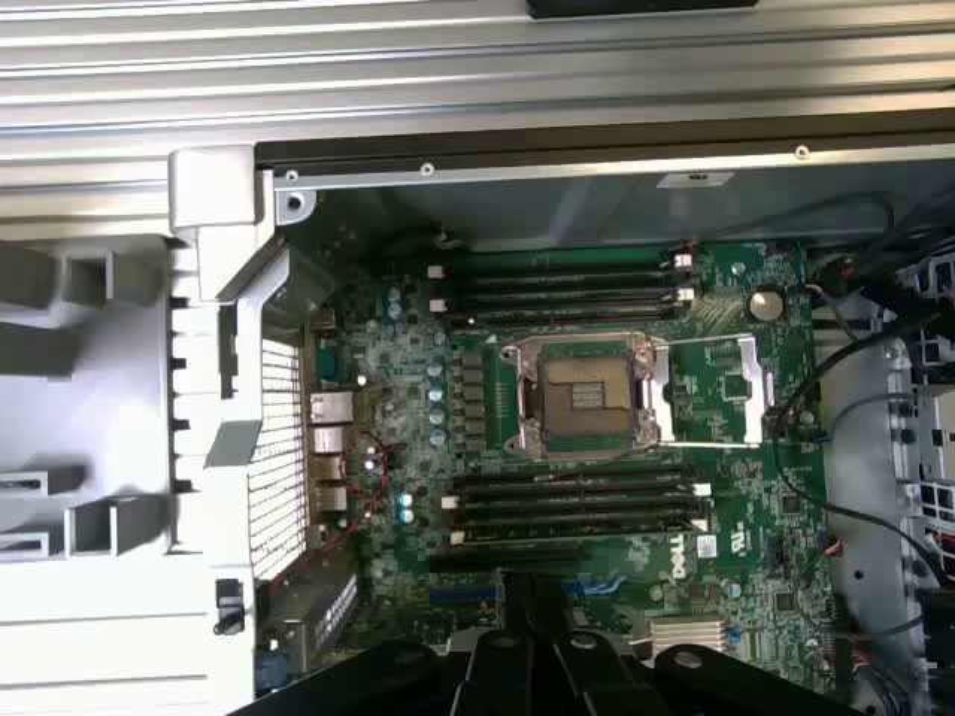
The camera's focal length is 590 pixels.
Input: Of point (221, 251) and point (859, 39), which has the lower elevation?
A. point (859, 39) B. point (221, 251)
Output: A
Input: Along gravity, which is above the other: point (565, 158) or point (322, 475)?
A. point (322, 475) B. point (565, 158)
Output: B
